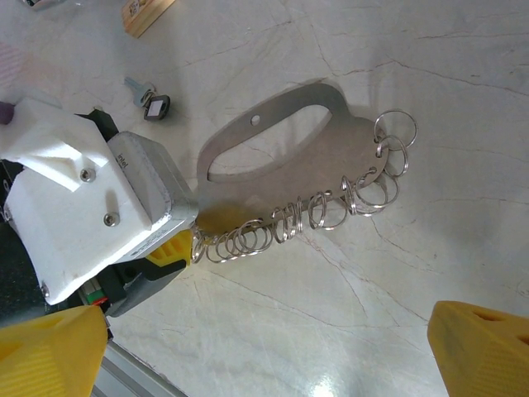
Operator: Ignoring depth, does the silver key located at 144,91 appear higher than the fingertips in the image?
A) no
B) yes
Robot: B)
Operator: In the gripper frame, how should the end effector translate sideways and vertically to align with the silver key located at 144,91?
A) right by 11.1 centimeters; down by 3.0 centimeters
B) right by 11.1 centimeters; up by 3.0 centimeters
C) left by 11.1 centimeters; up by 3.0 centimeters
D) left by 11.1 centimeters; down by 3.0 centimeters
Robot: C)
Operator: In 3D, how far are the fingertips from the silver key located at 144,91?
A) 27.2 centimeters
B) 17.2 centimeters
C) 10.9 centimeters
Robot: A)
